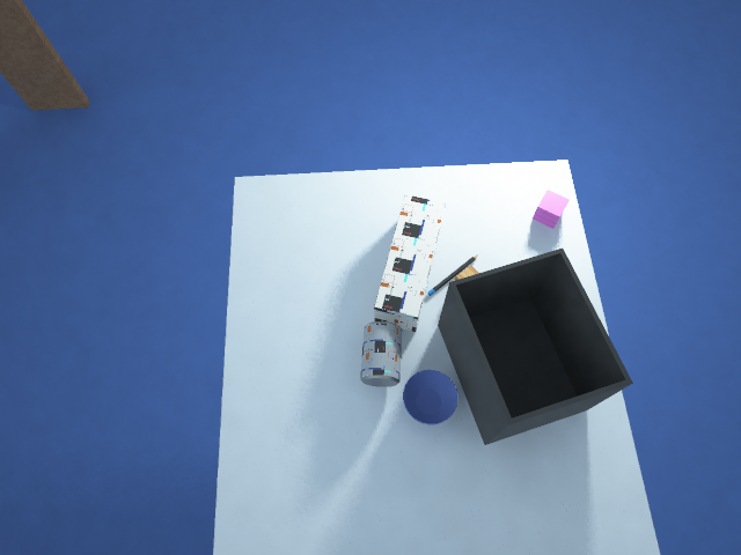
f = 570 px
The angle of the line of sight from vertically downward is 24°.
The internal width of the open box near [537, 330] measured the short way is 191 millimeters.
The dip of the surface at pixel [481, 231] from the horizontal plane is 0°.
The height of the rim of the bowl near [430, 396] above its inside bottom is 43 millimeters.
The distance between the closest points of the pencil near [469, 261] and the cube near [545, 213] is 155 millimeters.
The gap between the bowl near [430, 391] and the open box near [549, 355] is 21 millimeters.
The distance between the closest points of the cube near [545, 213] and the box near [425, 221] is 198 millimeters.
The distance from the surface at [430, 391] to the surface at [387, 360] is 114 millimeters.
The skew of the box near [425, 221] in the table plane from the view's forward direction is 17°.
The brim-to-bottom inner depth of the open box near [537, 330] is 207 millimeters.
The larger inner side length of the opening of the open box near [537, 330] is 231 millimeters.
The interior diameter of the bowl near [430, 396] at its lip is 99 millimeters.
